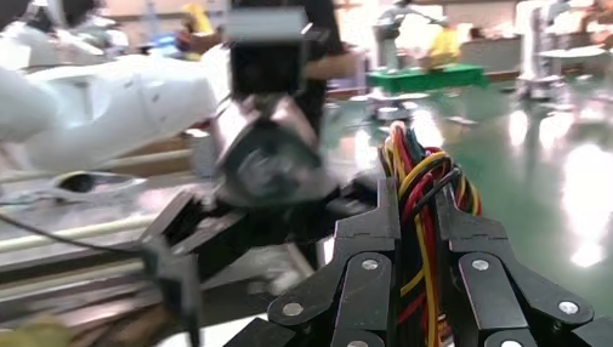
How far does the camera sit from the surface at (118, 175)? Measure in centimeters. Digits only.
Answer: 202.8
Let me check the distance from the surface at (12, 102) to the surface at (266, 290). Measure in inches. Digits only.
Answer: 57.7
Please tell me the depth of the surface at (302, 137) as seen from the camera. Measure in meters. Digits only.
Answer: 0.351
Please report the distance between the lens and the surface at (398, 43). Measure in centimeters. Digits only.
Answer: 620.8
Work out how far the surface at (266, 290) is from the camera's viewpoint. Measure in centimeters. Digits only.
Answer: 193.0
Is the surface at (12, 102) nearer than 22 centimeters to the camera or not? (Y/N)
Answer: N
